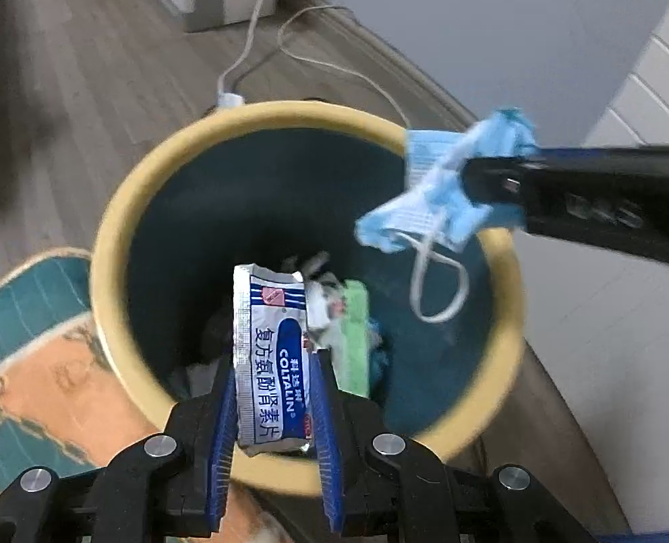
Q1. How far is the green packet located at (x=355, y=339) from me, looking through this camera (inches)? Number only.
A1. 12.7

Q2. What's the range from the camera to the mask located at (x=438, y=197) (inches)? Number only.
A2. 6.7

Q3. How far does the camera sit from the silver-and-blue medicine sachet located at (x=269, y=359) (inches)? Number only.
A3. 4.5

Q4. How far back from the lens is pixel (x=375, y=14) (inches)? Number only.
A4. 26.9

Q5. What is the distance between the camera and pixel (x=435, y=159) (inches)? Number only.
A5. 7.0

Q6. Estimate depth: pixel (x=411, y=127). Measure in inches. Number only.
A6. 27.3

